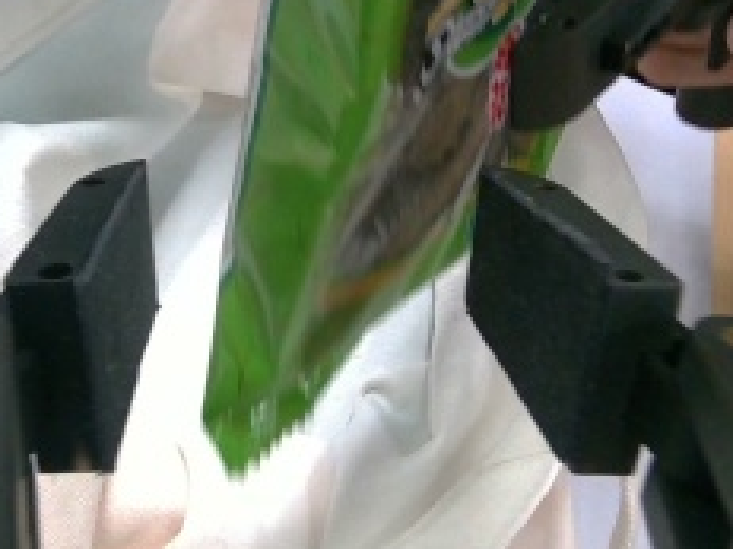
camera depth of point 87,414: 3.1 inches
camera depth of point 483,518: 5.9 inches
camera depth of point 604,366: 3.3 inches
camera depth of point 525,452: 6.8 inches
